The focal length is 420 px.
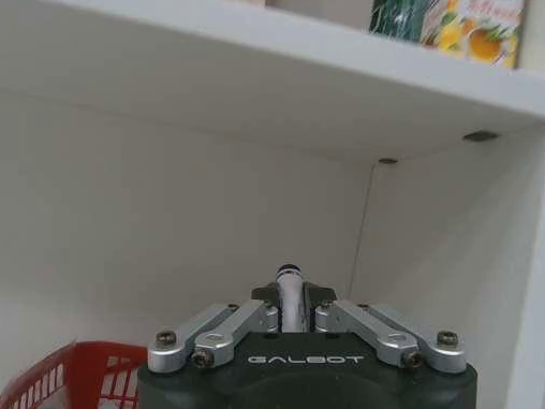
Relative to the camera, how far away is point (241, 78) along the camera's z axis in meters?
0.216

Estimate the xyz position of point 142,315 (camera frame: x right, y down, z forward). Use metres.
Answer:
(-0.124, 0.105, 0.399)

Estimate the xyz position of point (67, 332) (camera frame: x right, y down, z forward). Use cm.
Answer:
(-19.2, 11.9, 39.0)

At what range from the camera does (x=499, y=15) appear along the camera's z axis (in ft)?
0.714

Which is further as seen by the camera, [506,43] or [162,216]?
[162,216]

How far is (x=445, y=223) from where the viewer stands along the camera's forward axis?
265 mm

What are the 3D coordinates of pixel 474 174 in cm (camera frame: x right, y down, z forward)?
(11.8, -1.8, 24.4)

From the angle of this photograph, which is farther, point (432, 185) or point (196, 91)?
point (432, 185)

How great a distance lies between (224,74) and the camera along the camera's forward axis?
0.705ft

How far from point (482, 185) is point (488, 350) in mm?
88

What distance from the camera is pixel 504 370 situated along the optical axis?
0.191 m

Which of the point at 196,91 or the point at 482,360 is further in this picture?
the point at 196,91

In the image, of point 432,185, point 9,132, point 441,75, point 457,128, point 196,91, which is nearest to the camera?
point 441,75

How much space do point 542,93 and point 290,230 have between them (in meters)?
0.261

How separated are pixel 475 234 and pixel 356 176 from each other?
0.196m

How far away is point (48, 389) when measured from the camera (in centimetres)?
32.6

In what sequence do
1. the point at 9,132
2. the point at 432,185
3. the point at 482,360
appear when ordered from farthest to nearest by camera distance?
the point at 9,132
the point at 432,185
the point at 482,360

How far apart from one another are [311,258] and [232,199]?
9.8cm

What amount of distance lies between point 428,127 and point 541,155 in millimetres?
63

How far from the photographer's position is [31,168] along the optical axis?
1.263ft

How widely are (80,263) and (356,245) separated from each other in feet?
0.872

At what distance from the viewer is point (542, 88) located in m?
0.187

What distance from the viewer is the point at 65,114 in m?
0.388
